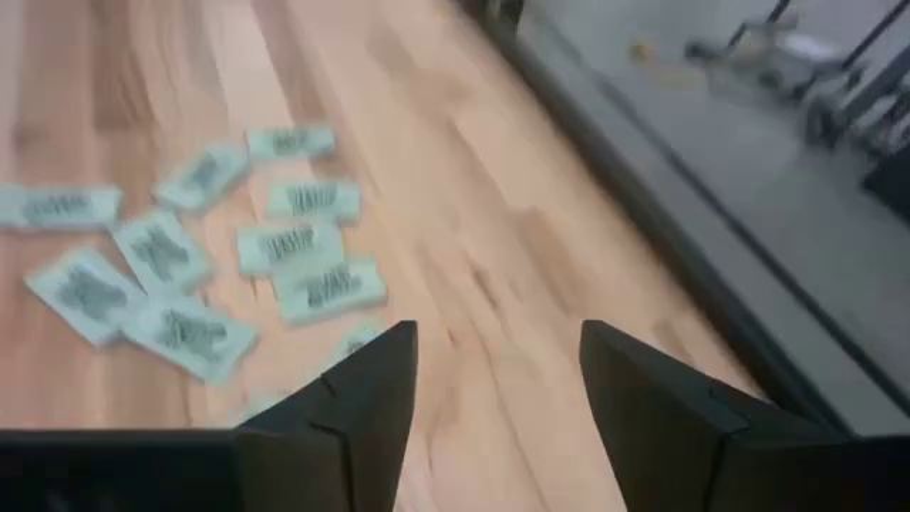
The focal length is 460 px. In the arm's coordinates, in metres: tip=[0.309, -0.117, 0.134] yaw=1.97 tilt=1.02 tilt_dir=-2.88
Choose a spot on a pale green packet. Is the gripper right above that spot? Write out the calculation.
Pale green packet: pixel (93, 296)
Where the gripper would land: (409, 476)
Gap right in the image ≈ -0.176 m
Gap up in the image ≈ 0.081 m
Image right, in the arm's axes = (cos(yaw), sin(yaw)) = (cos(1.97), sin(1.97)) = (-0.389, 0.921)
Image up, in the arm's axes = (-sin(yaw), cos(yaw)) = (-0.921, -0.389)
Move = gap right × image right + gap up × image up = -0.176 × (-0.389, 0.921) + 0.081 × (-0.921, -0.389) = (-0.006, -0.194) m
Target = tip + move = (0.309, -0.117) + (-0.006, -0.194) = (0.303, -0.311) m
Length of the move = √((-0.006)² + (-0.194)²) = 0.194 m
Lined up (within 0.02 m)? 0.194 ≥ 0.02, so no
